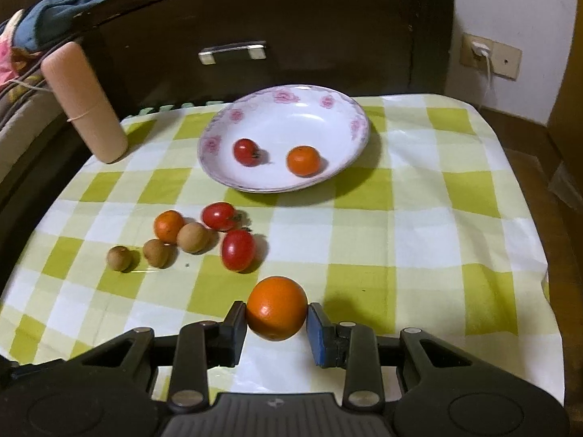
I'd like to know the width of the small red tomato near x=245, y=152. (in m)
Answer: It's about 0.028 m across.
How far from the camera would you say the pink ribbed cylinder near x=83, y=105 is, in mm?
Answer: That's 302 mm.
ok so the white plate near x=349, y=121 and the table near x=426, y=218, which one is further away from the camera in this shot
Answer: The white plate is further away.
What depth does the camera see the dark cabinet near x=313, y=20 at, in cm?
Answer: It's about 28.7 cm away.
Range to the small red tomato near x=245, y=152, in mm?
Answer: It's 304 mm away.
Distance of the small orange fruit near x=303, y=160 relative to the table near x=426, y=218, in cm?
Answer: Roughly 12.6 cm in a straight line.
